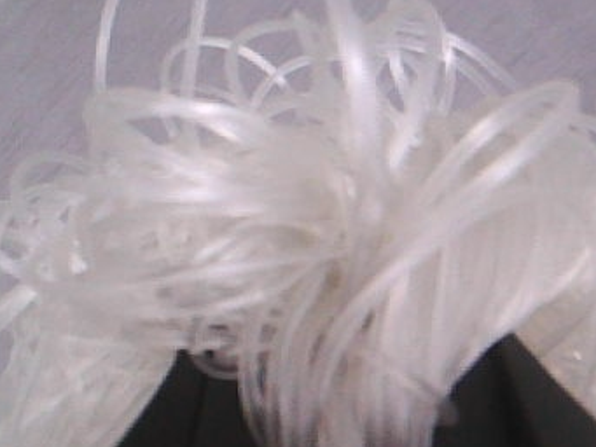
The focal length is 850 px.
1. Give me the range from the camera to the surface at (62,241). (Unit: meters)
0.164 meters
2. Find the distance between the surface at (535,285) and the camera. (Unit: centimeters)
11.3 centimeters
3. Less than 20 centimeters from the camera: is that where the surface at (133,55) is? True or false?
False
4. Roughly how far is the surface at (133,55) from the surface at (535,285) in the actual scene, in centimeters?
40.0 centimeters
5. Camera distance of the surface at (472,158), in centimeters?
12.2 centimeters
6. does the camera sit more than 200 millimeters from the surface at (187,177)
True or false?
False
